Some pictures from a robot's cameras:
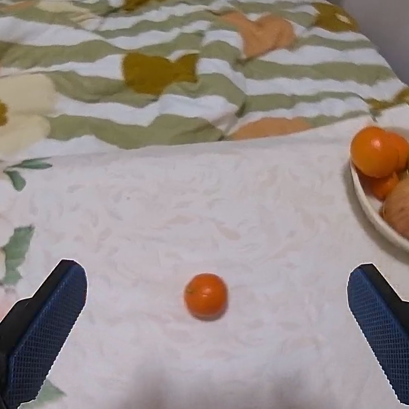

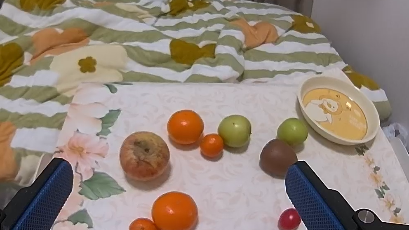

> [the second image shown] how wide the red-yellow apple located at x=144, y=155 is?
roughly 69 millimetres
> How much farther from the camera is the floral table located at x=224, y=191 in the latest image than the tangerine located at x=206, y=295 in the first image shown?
82 millimetres
